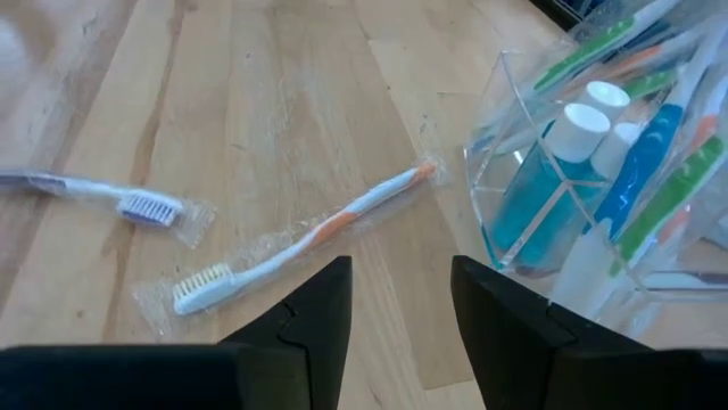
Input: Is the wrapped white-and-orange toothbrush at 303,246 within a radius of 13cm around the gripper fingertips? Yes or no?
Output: Yes.
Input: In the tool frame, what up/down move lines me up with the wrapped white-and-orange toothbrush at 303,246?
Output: Down: 3.6cm.
